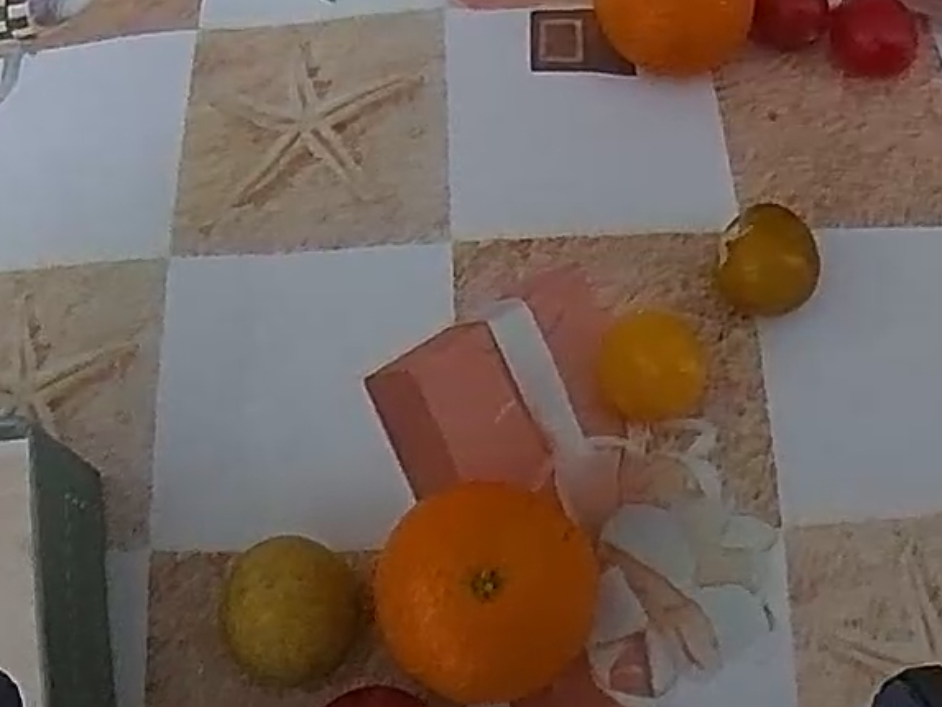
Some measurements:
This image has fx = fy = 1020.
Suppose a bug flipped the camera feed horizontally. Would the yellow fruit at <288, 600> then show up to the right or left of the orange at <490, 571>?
Right
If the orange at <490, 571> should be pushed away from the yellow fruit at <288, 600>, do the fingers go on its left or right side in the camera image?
Left
